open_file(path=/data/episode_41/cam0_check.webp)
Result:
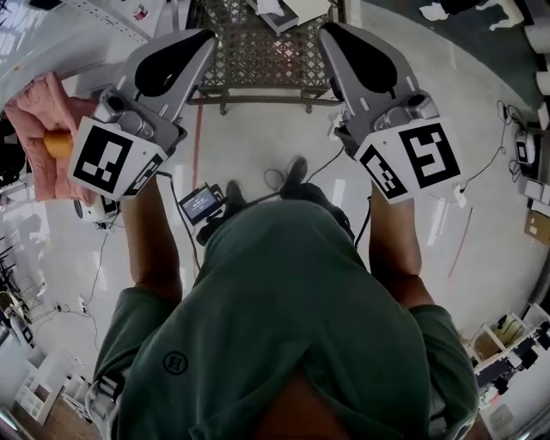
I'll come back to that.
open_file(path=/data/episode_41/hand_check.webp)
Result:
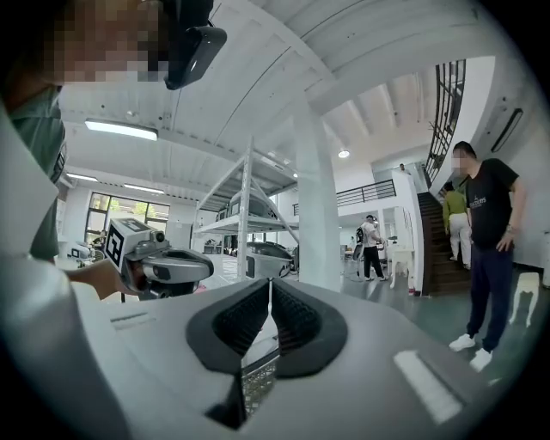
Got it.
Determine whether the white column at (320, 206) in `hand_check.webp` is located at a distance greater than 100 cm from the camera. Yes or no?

no

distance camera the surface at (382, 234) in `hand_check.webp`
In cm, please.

roughly 414.3 cm

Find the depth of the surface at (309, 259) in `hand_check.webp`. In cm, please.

roughly 83.5 cm

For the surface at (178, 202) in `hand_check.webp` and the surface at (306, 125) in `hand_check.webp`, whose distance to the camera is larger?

the surface at (178, 202) in `hand_check.webp`

